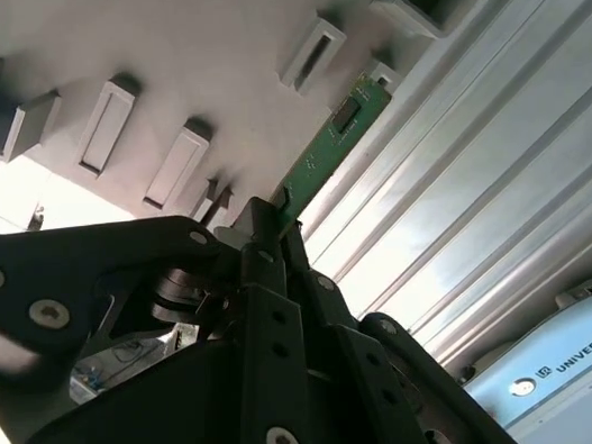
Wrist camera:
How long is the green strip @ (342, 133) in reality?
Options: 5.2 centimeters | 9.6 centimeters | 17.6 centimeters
5.2 centimeters
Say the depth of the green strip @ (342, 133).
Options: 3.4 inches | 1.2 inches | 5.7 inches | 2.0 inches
5.7 inches
